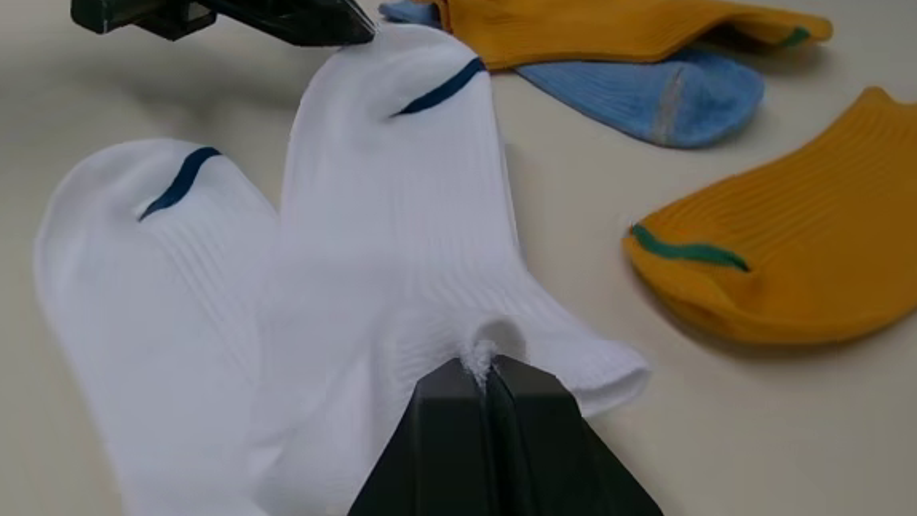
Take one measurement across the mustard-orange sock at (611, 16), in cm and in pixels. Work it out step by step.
Real span ~ 18.5 cm
Endpoints: (441, 16), (815, 16)
Span in the image = 815 - 441 = 374 px
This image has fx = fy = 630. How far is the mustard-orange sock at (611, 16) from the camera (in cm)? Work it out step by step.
Distance from the camera = focal length * real span / span in the image = 630 * 18.5 / 374 = 31.2 cm
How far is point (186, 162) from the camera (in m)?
0.239
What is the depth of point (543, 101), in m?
0.287
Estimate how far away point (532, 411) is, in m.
0.074
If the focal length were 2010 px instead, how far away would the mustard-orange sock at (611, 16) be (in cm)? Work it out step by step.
Distance from the camera = focal length * real span / span in the image = 2010 * 18.5 / 374 = 99.4 cm
